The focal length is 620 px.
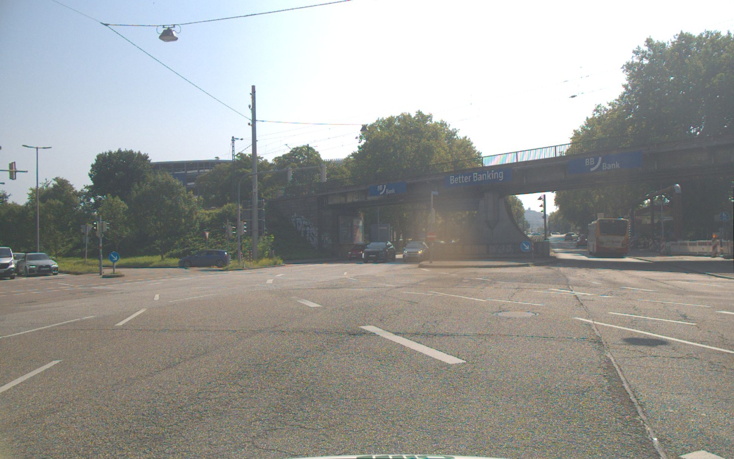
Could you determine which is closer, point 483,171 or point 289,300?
point 289,300

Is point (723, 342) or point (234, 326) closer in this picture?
point (723, 342)

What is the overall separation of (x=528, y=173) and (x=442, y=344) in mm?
38103

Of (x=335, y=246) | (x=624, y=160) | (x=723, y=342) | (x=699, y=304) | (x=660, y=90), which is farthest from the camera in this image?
(x=660, y=90)

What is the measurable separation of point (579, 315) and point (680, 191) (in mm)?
57438

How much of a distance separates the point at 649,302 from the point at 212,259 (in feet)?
139

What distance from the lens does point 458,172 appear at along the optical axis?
4979 cm

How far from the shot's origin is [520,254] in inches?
1683

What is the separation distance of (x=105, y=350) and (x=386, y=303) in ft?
19.0

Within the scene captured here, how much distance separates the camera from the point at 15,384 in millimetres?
6499

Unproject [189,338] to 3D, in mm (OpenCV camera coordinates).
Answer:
(-2712, 1587, 9112)

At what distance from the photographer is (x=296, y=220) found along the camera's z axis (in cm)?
6644

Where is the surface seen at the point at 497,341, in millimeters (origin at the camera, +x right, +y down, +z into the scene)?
(1662, 1465, 8230)

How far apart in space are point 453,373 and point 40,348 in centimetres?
598

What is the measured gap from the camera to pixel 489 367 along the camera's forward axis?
6.64 m

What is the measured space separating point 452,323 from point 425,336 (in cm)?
114

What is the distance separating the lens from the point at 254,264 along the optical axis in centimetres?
4436

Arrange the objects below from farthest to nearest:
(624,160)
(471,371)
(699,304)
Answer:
1. (624,160)
2. (699,304)
3. (471,371)

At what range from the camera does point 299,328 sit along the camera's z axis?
955cm

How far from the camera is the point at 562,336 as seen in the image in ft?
27.7

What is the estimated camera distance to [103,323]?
37.1 feet

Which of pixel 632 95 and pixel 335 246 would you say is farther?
pixel 632 95

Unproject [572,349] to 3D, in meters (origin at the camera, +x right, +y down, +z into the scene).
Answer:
(2.46, 1.46, 7.60)
